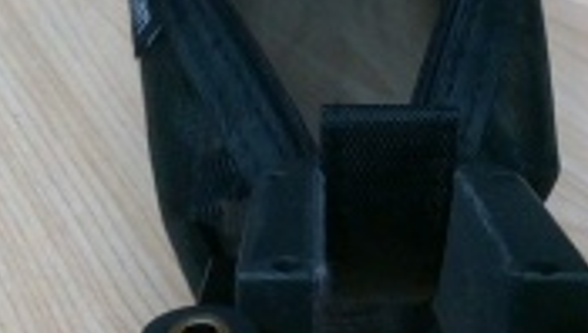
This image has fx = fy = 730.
**Need the closer of the black pouch @ column 341, row 1 and pixel column 414, row 257 to the camera.
[A] the black pouch @ column 341, row 1 [B] pixel column 414, row 257**
B

**Could you work out the distance between pixel column 210, row 216 and the black pouch @ column 341, row 1?
[A] 8.6 centimeters [B] 23.7 centimeters [C] 14.2 centimeters**
C

**Can you tell me which is farther away, pixel column 394, row 119 or pixel column 566, row 136?
[A] pixel column 566, row 136 [B] pixel column 394, row 119**
A

**Distance of pixel column 394, row 223 from the lens?
[A] 2.4 centimeters [B] 10.0 centimeters [C] 4.8 centimeters**
B

